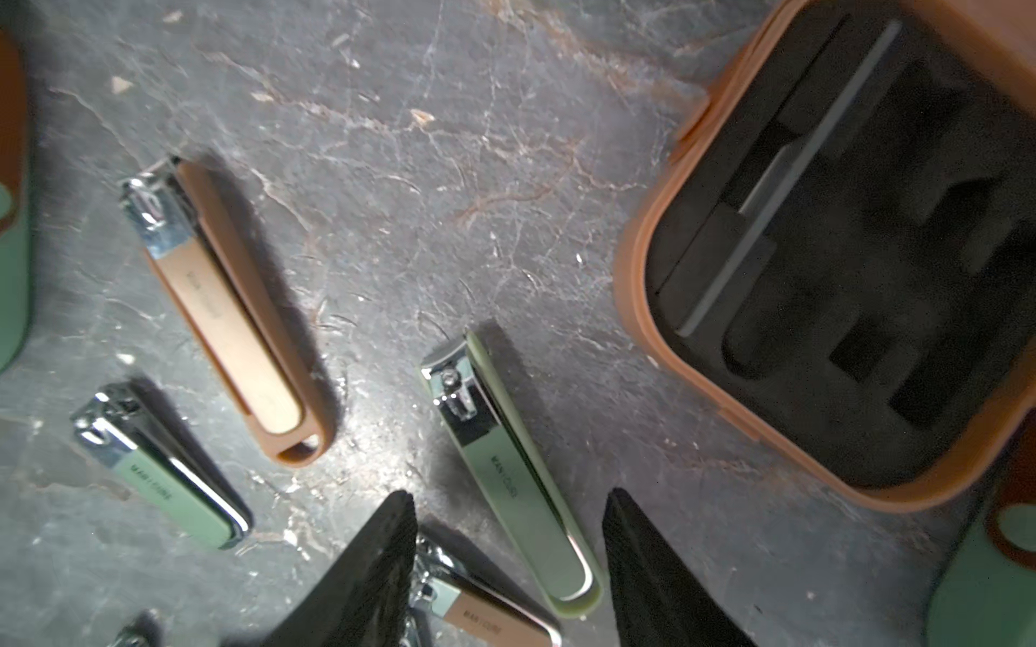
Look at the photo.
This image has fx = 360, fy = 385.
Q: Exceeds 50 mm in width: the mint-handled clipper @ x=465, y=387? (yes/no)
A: no
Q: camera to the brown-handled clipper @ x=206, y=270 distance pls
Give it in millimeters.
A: 98 mm
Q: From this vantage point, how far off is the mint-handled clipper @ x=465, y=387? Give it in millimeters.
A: 104 mm
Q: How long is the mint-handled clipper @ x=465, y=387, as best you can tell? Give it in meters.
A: 0.092 m
